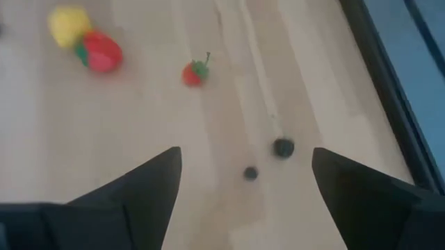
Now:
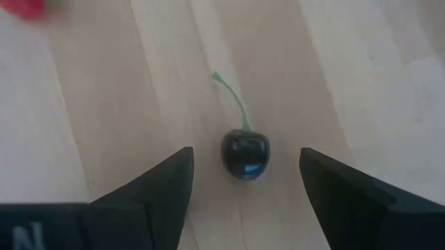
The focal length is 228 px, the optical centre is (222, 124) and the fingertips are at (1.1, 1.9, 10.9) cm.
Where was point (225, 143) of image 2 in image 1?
[275, 144]
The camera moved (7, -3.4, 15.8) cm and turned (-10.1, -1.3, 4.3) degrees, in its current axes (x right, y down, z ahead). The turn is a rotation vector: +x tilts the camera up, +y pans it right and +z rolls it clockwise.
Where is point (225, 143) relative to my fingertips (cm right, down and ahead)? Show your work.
In image 1: (275, 144)
Lens distortion: small
Corrected for the turn = (275, 144) rotated by (10.1, 1.3, -4.3) degrees = (280, 99)
Parallax in x = 280 − 225 = 55 px
Pixels from centre = 280 − 222 = 58 px
Depth = (focal length × move right − pixels from centre × move ahead) / parallax = (228 × 7 − 58 × 15.8) / 55 = (1596 − 916.4) / 55 = 679.6 / 55 = 12.4 cm
Right of the camera = (x − centre x) × depth / focal length = (225 − 222) × 12.4 / 228 = 0.2 cm
Down from the camera = (y − centre y) × depth / focal length = (143 − 124) × 12.4 / 228 = 1.0 cm
Offset = (right, down, depth) − fingertips = (0.2, 1.0, 12.4) − (1.1, 1.9, 10.9) = (-0.9, -0.9, 1.5) cm
Between the fingers? no
